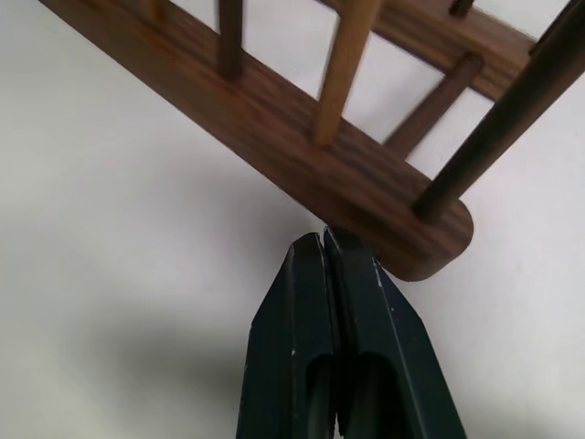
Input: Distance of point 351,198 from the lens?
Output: It's roughly 107 millimetres from the lens.
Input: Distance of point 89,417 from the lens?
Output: It's roughly 88 millimetres from the lens.
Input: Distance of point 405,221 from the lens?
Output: It's roughly 105 millimetres from the lens.
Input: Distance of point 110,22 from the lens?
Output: It's roughly 136 millimetres from the lens.
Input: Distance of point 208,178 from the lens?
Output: It's roughly 125 millimetres from the lens.
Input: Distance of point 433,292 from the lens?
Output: It's roughly 110 millimetres from the lens.
